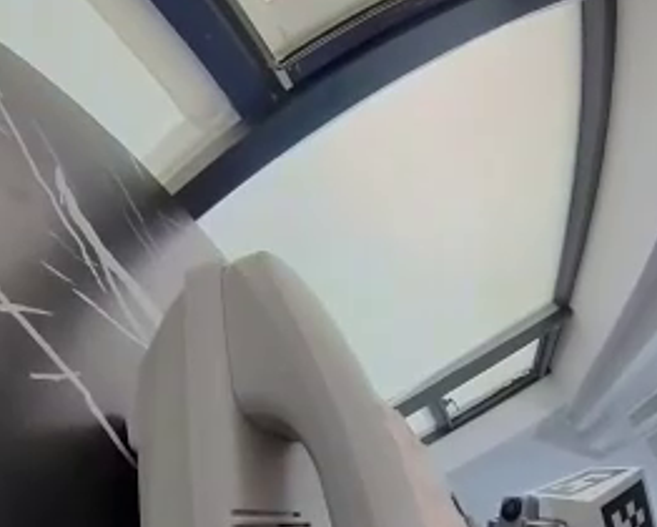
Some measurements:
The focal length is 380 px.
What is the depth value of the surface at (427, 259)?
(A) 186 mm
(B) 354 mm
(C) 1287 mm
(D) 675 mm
C
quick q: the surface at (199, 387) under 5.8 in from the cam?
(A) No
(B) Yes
B
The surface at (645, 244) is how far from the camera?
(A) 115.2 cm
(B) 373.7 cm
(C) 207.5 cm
A
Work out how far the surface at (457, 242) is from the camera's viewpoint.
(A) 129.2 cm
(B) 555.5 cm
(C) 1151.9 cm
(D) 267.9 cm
A
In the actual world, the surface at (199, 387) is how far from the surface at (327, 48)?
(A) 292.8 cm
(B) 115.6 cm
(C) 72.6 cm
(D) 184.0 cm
C
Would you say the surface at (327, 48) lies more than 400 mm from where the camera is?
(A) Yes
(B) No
A
